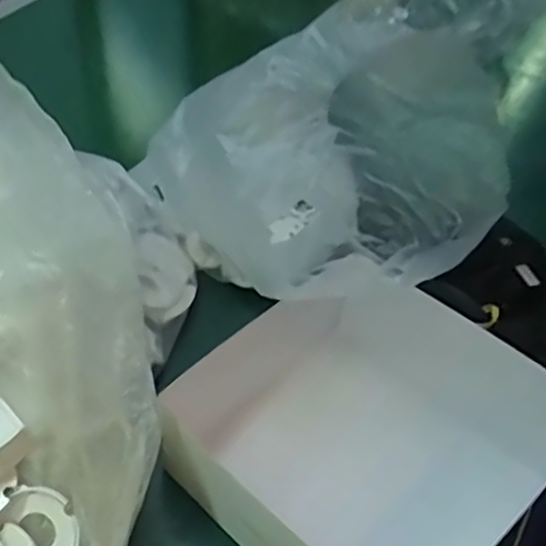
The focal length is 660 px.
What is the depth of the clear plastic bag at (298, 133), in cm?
47.1
